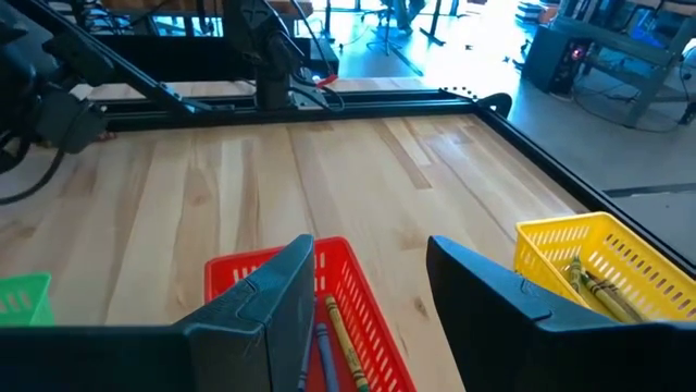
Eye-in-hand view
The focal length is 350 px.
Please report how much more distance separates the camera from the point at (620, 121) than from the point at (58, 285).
The point at (620, 121) sits 245.0 centimeters further back.
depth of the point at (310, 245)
Maybe 9.7 centimeters.
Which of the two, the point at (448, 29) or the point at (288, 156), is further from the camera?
The point at (448, 29) is further.
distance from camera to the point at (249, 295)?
The point at (249, 295) sits about 6.7 centimeters away.
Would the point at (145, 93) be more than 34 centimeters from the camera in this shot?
Yes
